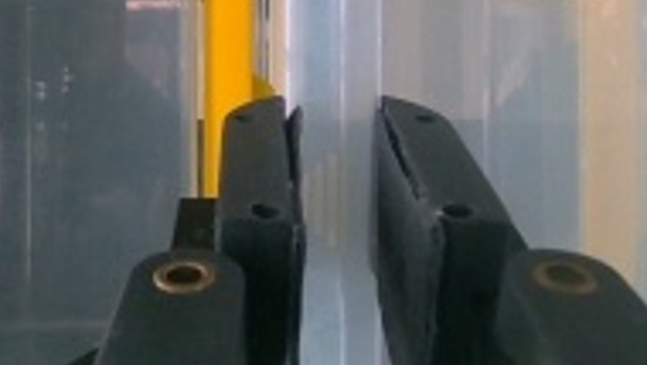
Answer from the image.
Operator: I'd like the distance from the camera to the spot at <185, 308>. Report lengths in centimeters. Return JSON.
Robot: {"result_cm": 6.8}
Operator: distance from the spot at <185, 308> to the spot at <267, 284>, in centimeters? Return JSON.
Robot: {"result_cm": 1.2}
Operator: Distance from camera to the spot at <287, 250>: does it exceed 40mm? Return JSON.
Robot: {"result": true}
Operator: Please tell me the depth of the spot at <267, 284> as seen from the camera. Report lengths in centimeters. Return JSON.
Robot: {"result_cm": 7.9}
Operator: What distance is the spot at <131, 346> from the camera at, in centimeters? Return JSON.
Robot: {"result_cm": 6.3}
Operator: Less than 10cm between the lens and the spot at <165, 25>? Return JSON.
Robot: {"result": false}
